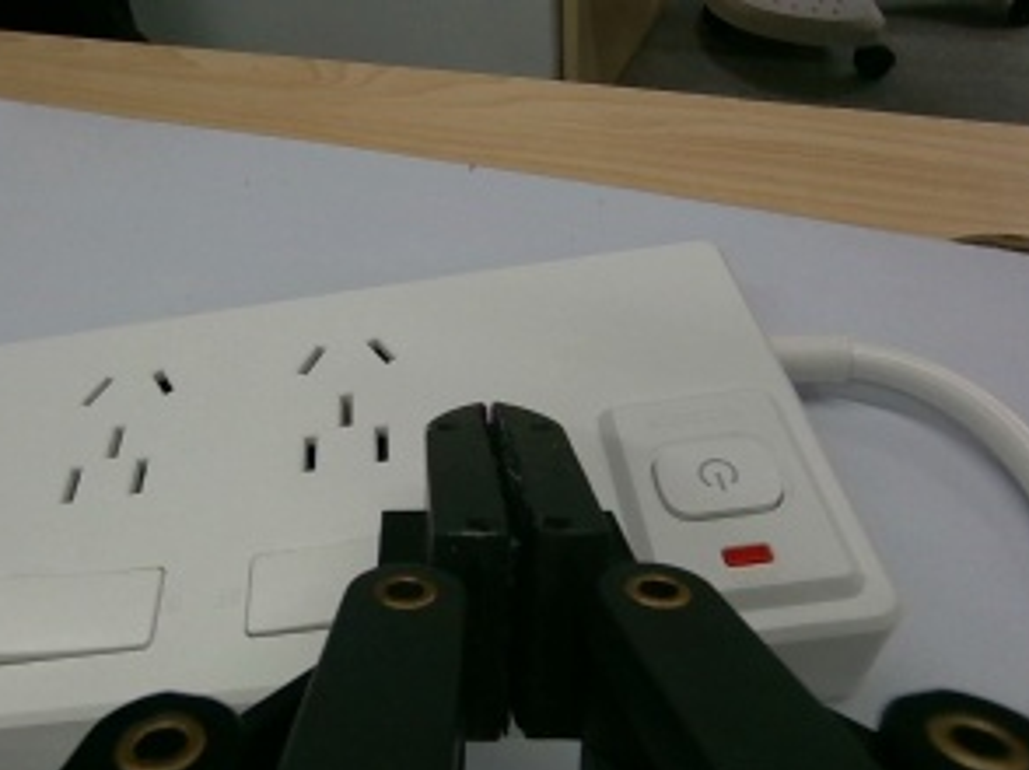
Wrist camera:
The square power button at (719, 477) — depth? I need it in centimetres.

11.5 centimetres

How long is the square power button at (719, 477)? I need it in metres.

0.018 metres

